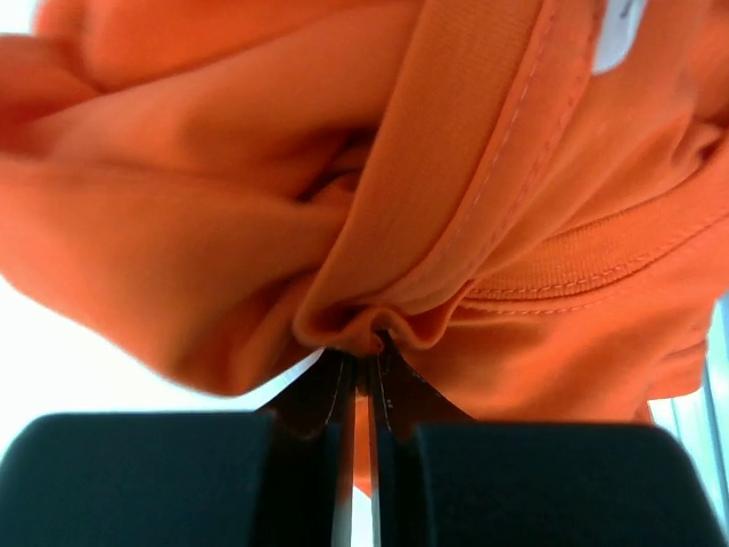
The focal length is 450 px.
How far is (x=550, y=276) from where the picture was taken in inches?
4.56

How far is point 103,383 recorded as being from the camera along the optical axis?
205 millimetres

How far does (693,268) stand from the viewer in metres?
0.120

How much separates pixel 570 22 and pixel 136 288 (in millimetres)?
104

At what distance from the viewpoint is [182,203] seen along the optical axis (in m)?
0.095

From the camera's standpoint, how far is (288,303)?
0.109m

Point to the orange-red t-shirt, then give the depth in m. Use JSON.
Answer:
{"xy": [228, 205], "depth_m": 0.095}

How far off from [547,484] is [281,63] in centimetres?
8.8

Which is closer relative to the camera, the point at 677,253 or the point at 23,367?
the point at 677,253

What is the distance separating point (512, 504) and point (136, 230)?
9.4cm

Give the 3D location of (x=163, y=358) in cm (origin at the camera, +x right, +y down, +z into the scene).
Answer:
(-5.0, 1.9, 10.9)

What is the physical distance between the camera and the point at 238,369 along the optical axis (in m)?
0.114

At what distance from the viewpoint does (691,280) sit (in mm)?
123

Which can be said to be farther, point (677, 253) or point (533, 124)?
point (677, 253)

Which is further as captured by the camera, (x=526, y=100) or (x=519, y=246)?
(x=519, y=246)

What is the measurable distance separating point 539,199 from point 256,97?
64 mm

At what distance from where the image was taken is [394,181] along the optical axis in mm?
89

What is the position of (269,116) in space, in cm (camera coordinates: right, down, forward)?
(-2.0, -3.4, 9.2)
